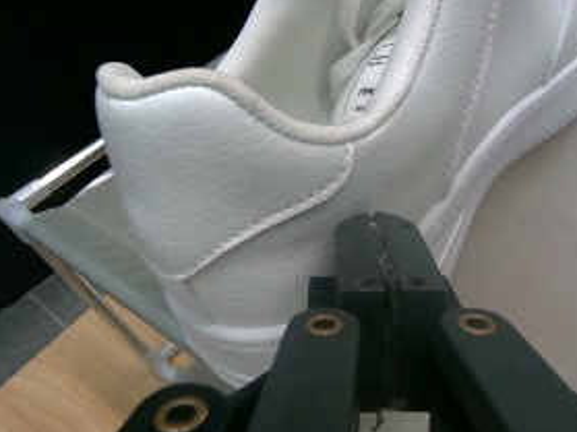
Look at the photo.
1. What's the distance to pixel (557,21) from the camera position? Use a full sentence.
The depth of pixel (557,21) is 15.5 centimetres.
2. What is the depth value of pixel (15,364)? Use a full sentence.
As far as I can tell, pixel (15,364) is 120.6 centimetres from the camera.
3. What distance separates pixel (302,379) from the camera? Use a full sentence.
Along the camera's viewing axis, pixel (302,379) is 6.0 centimetres out.
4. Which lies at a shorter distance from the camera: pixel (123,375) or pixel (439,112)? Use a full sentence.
Of pixel (123,375) and pixel (439,112), the camera is closer to pixel (439,112).
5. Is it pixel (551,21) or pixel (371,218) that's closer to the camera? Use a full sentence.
In the depth comparison of pixel (551,21) and pixel (371,218), the closer one is pixel (371,218).
